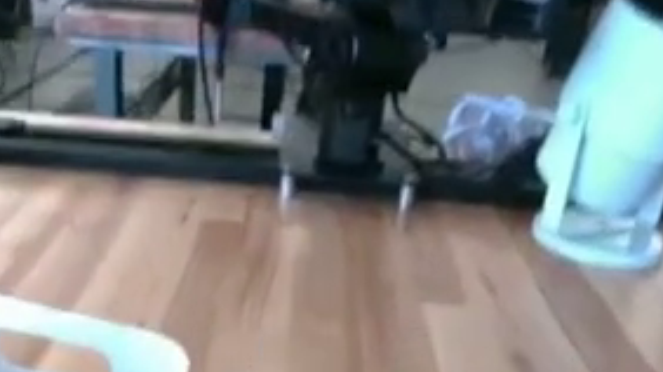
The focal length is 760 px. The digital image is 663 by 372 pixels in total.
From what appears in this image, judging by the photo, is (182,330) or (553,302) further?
(553,302)

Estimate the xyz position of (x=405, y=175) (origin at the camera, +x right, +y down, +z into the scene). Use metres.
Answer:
(0.065, -0.008, 0.700)

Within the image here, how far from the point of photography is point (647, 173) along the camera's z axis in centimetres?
59.6

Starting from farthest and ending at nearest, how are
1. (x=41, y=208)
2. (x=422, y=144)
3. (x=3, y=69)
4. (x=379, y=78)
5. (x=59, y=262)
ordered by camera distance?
(x=3, y=69) > (x=422, y=144) > (x=379, y=78) > (x=41, y=208) > (x=59, y=262)

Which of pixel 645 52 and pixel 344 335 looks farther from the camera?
pixel 645 52

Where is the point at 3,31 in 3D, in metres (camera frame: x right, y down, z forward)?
(-2.129, -0.995, 4.921)

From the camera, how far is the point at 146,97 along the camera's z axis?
2.258 m

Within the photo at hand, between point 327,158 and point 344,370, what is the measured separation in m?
0.304

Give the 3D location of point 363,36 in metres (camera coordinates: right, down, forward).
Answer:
(0.024, -0.119, 0.642)

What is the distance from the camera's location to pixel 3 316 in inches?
11.76

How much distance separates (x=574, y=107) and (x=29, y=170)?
18.42 inches

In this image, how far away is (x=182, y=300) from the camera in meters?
0.485

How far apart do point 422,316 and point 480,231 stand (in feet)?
0.571

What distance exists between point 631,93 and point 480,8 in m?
0.135

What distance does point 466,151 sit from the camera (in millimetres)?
760

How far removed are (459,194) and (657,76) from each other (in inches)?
8.25

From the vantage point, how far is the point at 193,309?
476 millimetres

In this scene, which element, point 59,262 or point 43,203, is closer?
point 59,262

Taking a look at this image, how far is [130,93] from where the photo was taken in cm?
200.5

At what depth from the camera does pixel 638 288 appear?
0.573 meters

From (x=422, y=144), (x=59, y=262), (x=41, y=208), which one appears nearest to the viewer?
(x=59, y=262)

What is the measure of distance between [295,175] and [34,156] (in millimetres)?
246

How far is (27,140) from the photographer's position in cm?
72.7
